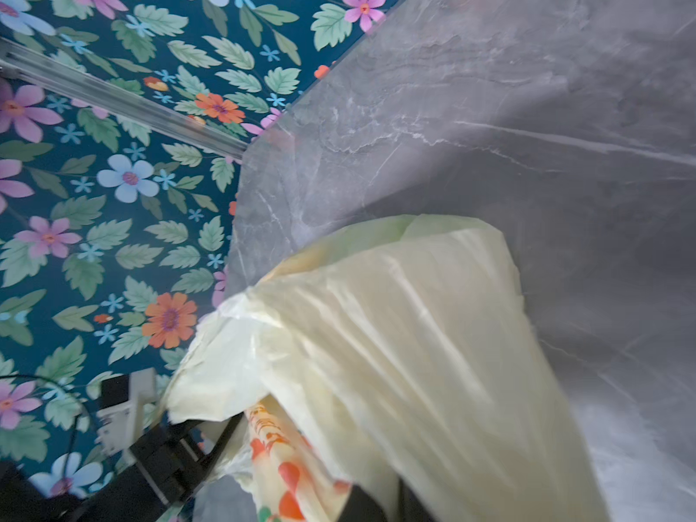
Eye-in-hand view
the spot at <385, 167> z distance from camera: 30.6 cm.
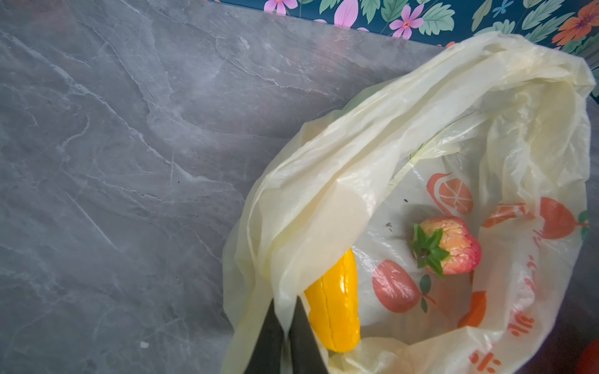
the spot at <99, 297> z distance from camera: 14.9 cm.
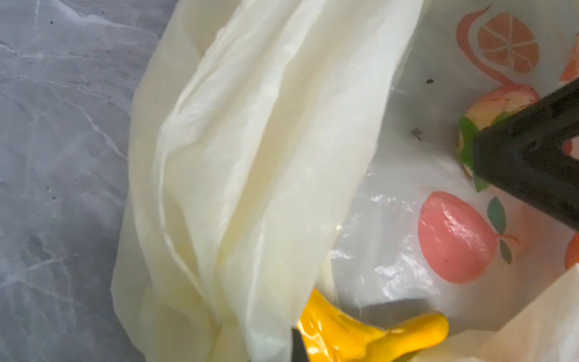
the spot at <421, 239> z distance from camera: 20.5 cm.
